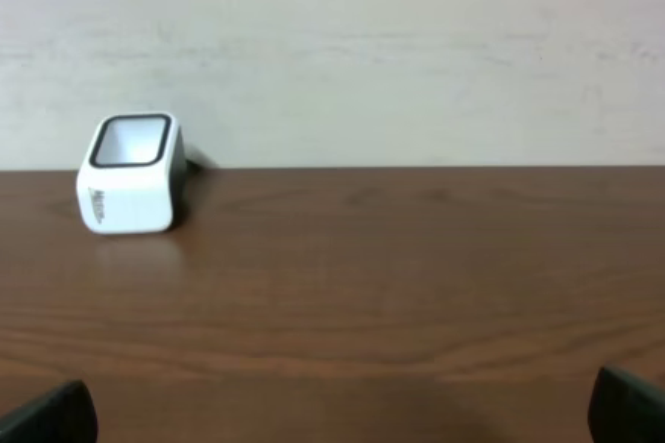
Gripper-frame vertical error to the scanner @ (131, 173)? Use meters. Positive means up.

-0.062

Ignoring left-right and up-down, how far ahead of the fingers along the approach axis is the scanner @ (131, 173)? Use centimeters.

37.0

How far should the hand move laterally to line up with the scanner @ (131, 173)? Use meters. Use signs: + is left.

0.190

